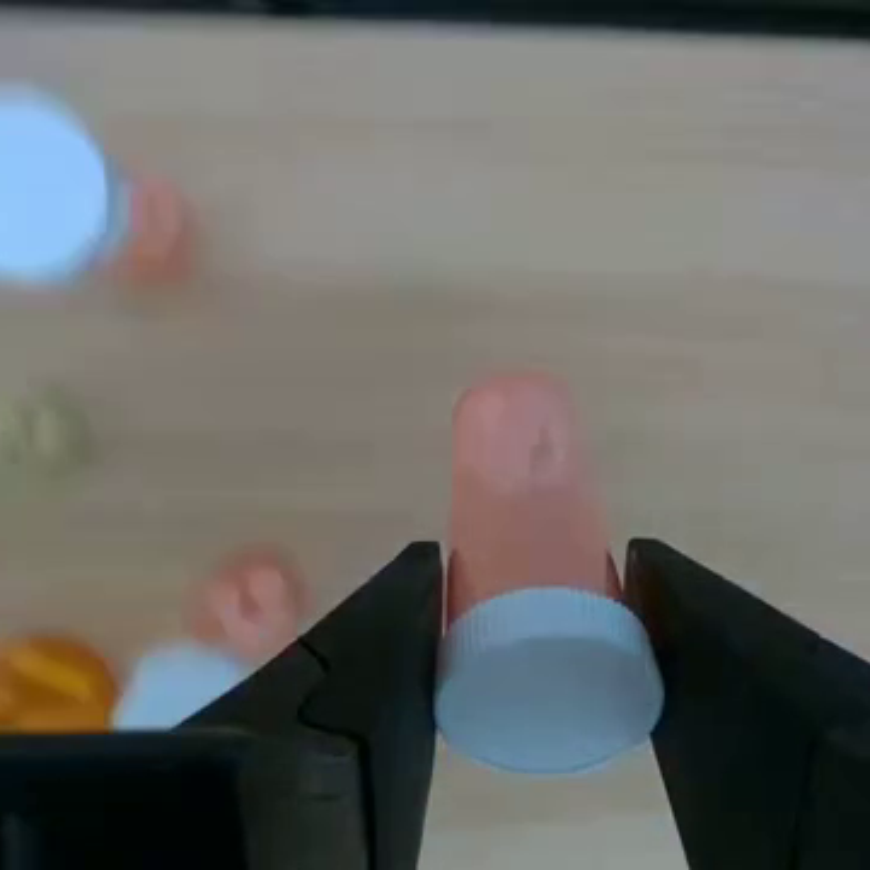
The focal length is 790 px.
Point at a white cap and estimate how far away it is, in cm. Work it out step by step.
Pixel: (552, 677)
Opposite edges: (441, 681), (660, 681)
Apparent size = 660 - 441 = 219 px
Real size ≈ 2.4 cm
Depth = focal length * real size / apparent size = 790 * 2.4 / 219 = 8.7 cm
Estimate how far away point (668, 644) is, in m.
0.087
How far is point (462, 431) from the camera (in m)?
0.136
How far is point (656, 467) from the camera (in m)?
0.206
